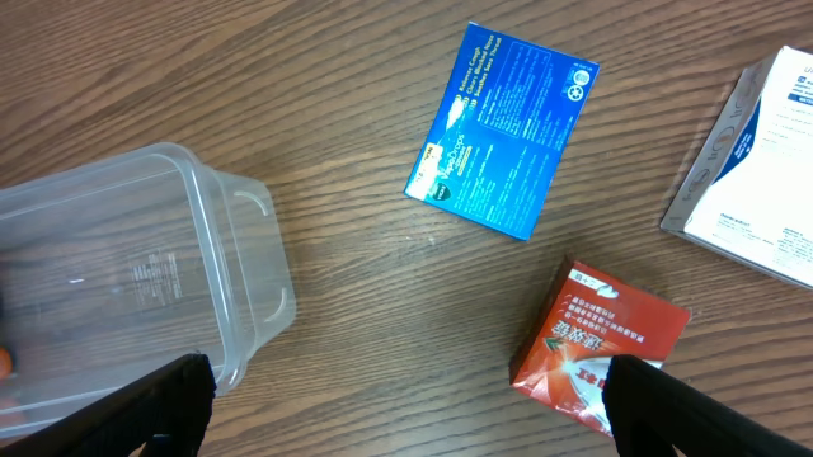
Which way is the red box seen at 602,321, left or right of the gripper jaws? right
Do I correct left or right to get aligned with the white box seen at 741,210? right
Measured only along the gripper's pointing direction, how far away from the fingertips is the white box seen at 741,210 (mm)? 134
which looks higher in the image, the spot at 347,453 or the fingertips The fingertips
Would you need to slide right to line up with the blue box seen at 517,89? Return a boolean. True
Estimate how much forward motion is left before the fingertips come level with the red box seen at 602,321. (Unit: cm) 12.4
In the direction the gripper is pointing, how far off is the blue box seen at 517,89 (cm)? 18.6
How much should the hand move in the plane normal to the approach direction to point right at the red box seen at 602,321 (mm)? 116 to the right / 79 down
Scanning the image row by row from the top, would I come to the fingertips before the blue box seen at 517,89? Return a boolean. False
